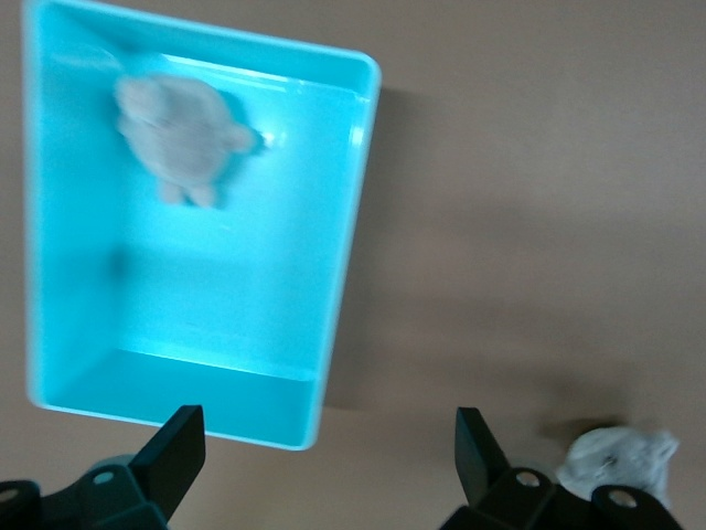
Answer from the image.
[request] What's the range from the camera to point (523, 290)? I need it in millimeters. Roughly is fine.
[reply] Around 439 mm.
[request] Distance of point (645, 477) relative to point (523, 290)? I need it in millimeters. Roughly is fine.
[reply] Around 232 mm.
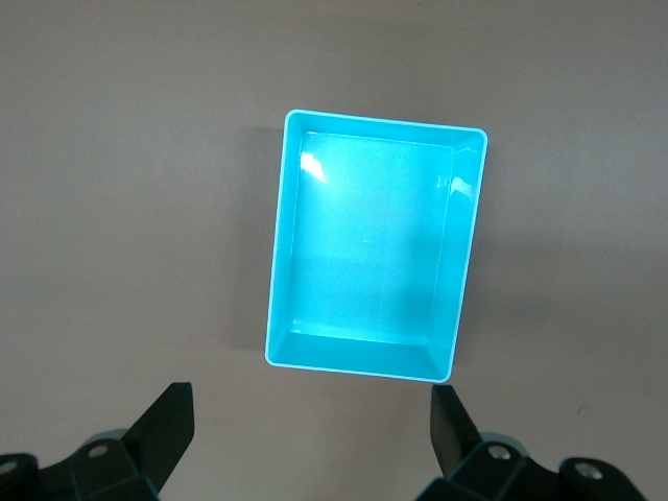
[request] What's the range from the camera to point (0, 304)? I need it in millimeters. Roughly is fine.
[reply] Around 617 mm.
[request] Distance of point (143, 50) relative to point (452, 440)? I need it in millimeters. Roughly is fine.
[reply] Around 636 mm.
